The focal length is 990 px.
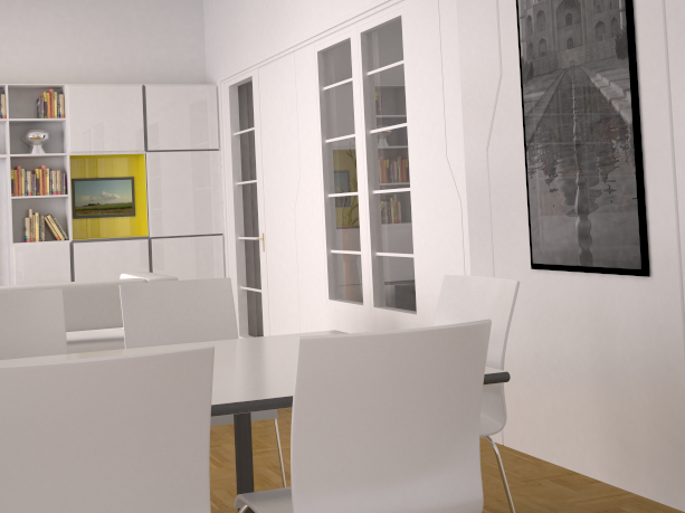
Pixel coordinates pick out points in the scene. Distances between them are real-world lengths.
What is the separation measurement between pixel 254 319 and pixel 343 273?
259cm

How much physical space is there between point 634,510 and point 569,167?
4.63ft

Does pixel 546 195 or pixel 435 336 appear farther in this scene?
pixel 546 195

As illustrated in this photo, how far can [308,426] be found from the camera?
86.8 inches

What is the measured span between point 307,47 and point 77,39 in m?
3.10

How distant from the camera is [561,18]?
4323mm

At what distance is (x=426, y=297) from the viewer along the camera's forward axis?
6002 millimetres

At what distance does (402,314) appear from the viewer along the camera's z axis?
248 inches

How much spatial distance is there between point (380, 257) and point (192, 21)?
4.41 m

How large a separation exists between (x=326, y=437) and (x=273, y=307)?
630 centimetres

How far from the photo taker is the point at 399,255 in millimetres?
6369

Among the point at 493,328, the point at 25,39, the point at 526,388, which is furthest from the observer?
the point at 25,39

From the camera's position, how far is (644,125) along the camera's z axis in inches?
155

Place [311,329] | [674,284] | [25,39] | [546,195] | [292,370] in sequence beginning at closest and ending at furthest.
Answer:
[292,370], [674,284], [546,195], [311,329], [25,39]

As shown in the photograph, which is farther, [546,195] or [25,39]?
[25,39]

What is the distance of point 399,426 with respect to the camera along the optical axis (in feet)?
7.46

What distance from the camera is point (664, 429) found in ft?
13.1

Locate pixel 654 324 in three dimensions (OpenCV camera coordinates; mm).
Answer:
(1207, 259, 3989)

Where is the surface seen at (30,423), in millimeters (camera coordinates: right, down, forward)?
(-606, 324, 1924)

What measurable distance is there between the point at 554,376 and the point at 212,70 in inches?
240

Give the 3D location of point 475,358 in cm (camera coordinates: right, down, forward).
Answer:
(30, 23, 232)

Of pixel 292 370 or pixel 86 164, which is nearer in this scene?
pixel 292 370

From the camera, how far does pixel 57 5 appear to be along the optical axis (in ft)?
30.6
